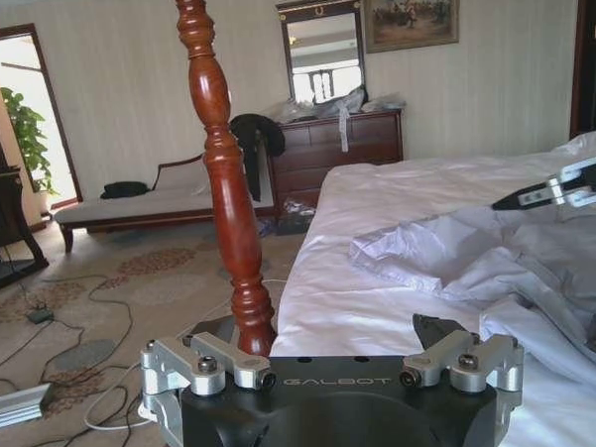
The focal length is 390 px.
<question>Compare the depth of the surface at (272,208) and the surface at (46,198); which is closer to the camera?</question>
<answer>The surface at (272,208).</answer>
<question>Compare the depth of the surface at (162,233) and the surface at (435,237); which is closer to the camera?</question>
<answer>The surface at (435,237).</answer>
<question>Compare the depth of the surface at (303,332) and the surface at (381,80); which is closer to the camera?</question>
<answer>The surface at (303,332).</answer>
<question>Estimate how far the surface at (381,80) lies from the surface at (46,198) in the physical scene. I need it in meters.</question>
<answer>4.74 metres.</answer>
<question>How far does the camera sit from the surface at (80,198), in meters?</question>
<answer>4.28 metres.</answer>
